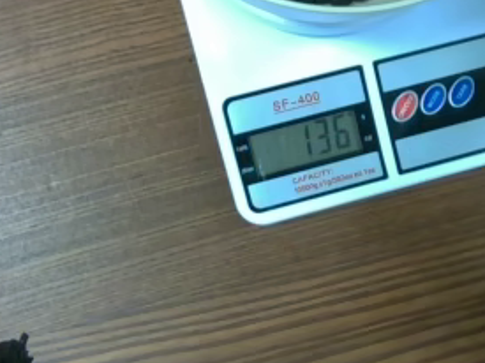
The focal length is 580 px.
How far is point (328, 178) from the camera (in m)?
0.273
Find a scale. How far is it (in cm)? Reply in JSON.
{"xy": [357, 113], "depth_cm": 27.2}
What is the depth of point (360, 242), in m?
0.291
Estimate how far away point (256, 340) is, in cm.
28.6
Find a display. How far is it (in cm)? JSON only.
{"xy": [295, 147], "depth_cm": 27.0}
